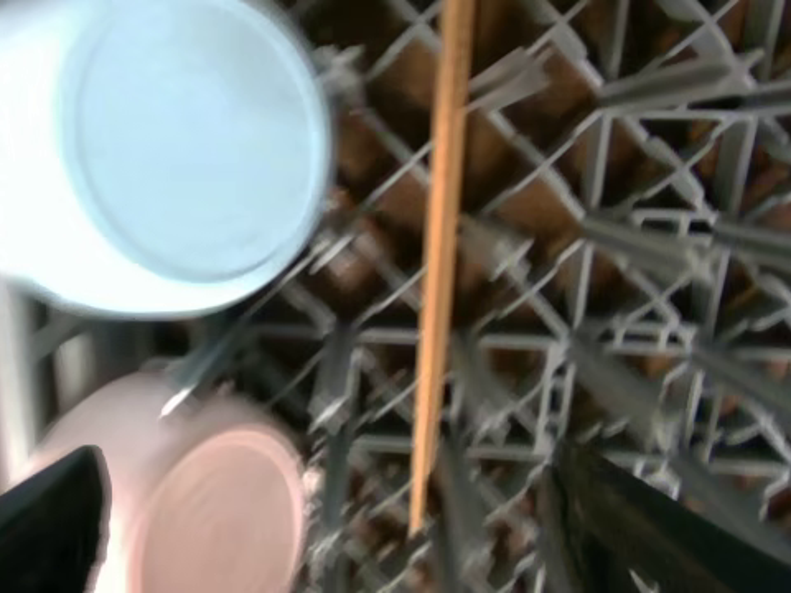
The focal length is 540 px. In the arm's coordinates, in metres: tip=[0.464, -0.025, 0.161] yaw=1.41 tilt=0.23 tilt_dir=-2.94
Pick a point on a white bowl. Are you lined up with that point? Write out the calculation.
White bowl: pixel (134, 140)
Where the gripper would land: (348, 295)
Error right in the picture: about -0.054 m
Error up in the picture: about 0.064 m
Picture right, in the arm's axes = (cos(yaw), sin(yaw)) = (cos(1.41), sin(1.41)) = (0.160, 0.987)
Picture up, in the arm's axes = (-sin(yaw), cos(yaw)) = (-0.987, 0.160)
Move = error right * picture right + error up * picture up = -0.054 * (0.160, 0.987) + 0.064 * (-0.987, 0.160) = (-0.072, -0.043) m
Target = tip + move = (0.464, -0.025) + (-0.072, -0.043) = (0.392, -0.068) m
Distance to move = sqrt((-0.072)^2 + (-0.043)^2) = 0.084 m
Lined up (within 0.02 m)? 0.084 >= 0.02, so no
